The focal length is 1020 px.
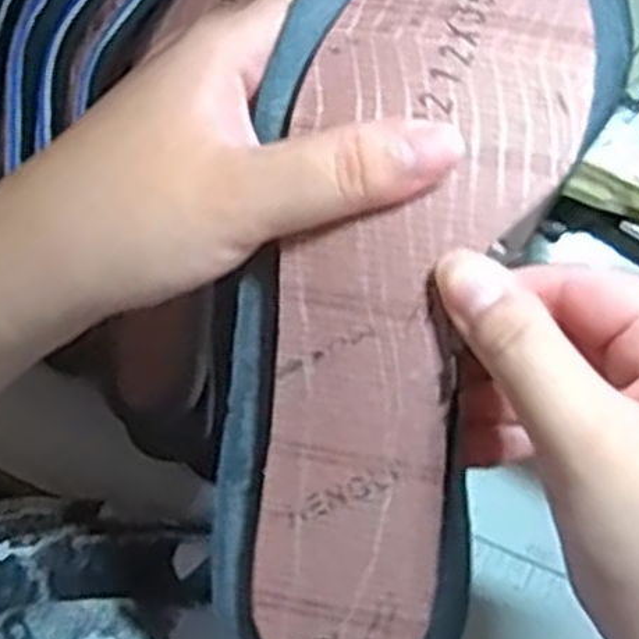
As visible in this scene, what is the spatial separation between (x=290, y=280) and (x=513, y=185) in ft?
0.216

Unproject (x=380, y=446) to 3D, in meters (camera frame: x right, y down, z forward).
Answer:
(0.017, 0.035, 0.285)

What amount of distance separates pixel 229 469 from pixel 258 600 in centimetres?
3.7

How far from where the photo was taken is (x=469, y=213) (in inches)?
10.54

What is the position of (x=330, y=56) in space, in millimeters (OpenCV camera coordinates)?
(3, -72, 276)

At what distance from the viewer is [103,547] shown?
1.246 ft

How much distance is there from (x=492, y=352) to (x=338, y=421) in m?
0.052

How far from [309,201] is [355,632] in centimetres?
12.3

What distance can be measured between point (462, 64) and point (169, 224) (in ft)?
0.295

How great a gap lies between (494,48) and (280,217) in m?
0.077

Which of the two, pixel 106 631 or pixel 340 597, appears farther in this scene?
pixel 106 631

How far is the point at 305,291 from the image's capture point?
280 mm

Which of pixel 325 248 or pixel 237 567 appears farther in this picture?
pixel 237 567

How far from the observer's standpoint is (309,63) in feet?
0.912

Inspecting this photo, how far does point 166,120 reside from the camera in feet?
0.871

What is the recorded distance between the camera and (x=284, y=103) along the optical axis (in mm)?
279

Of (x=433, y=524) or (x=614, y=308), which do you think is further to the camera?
(x=433, y=524)

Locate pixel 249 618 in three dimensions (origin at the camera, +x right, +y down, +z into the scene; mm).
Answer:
(-19, 85, 302)

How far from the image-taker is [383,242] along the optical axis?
272 mm

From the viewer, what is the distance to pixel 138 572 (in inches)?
14.65

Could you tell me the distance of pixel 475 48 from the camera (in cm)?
27.3

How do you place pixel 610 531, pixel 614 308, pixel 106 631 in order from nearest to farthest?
pixel 610 531
pixel 614 308
pixel 106 631

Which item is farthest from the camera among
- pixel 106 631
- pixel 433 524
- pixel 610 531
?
pixel 106 631
